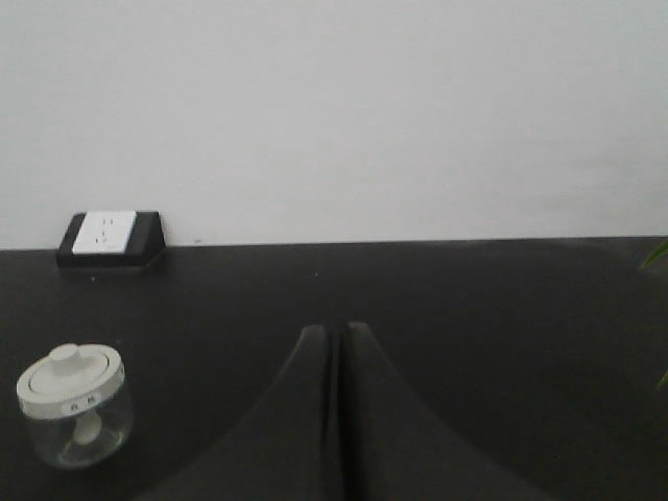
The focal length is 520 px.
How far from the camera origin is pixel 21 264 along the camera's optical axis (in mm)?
855

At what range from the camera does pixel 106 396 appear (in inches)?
16.56

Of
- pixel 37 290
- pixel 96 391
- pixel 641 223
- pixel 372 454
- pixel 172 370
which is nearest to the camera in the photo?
pixel 372 454

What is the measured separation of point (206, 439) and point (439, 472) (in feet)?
1.475

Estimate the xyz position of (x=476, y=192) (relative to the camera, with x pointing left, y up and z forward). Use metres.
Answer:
(-0.235, 0.068, 0.861)

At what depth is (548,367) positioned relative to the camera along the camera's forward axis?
54.8 cm

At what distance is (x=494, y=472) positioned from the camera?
6.6 centimetres

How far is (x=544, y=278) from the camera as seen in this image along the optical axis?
0.740m

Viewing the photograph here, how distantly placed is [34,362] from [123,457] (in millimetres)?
219

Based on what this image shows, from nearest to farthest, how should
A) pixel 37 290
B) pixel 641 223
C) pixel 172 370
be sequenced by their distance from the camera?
pixel 172 370 → pixel 37 290 → pixel 641 223

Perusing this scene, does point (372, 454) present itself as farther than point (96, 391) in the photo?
No

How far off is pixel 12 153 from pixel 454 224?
75.4 centimetres

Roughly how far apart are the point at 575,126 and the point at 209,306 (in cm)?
62.0

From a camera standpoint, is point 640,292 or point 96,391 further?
point 640,292

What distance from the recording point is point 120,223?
33.99 inches

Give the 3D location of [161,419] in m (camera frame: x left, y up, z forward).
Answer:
(0.167, -0.179, 0.495)

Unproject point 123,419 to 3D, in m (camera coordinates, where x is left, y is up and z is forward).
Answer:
(0.182, -0.160, 0.443)

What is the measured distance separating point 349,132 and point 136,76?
1.123 feet

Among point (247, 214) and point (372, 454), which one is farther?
point (247, 214)

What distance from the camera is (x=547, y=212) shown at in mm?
872

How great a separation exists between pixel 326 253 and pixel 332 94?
255 millimetres

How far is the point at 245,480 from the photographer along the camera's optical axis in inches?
2.48

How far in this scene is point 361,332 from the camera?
0.381 ft
